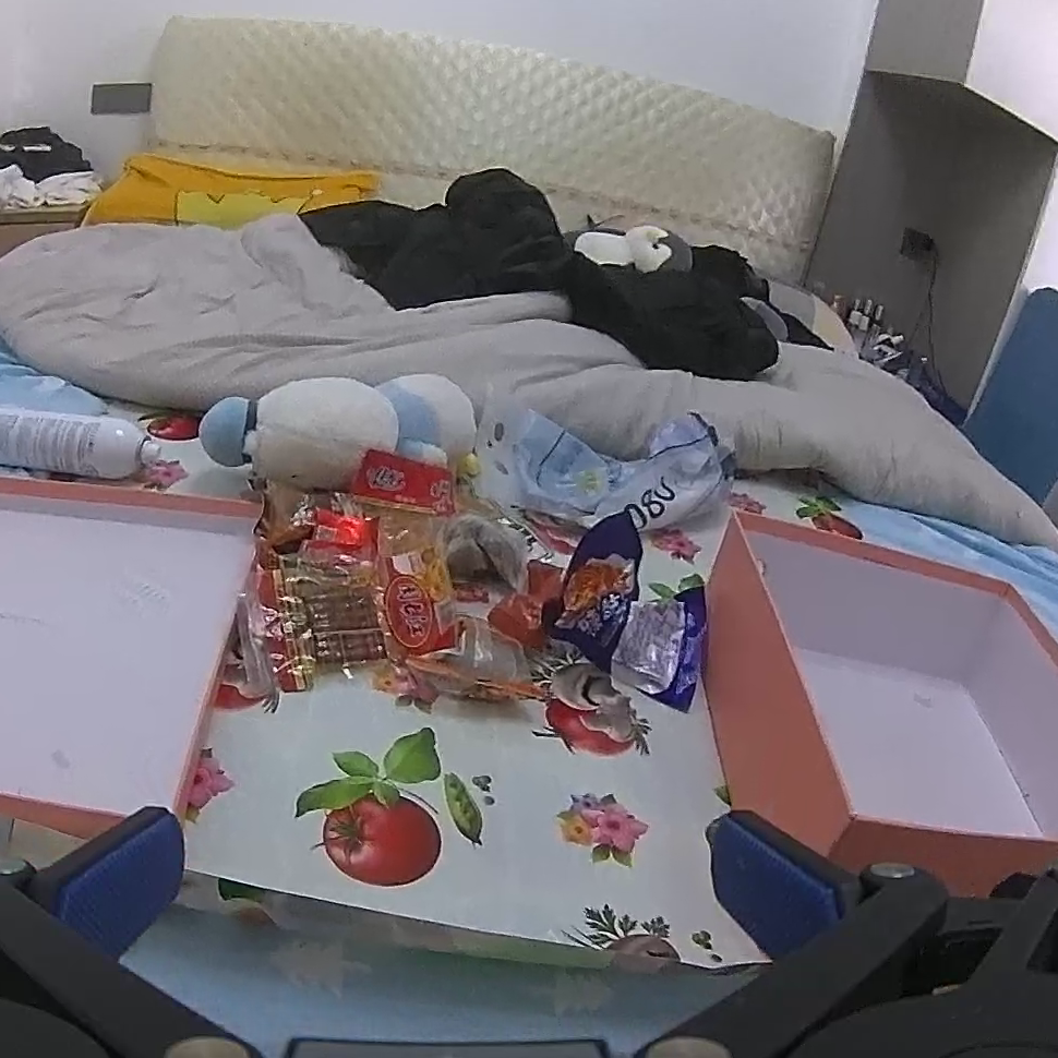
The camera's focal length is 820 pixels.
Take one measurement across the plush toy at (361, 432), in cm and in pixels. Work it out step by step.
Real span ~ 26.3 cm
Edges: (199, 437), (474, 429)
Apparent span = sqrt((474 - 199)**2 + (437 - 429)**2) = 275 px
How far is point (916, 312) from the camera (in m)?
2.01
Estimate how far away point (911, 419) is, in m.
1.11
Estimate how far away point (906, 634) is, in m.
0.67
